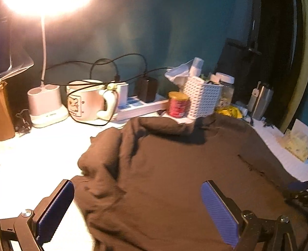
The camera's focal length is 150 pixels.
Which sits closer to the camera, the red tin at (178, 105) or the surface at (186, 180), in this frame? It looks like the surface at (186, 180) is nearer.
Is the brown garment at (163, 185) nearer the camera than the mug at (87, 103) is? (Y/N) Y
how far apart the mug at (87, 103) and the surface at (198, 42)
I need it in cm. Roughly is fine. ~35 cm
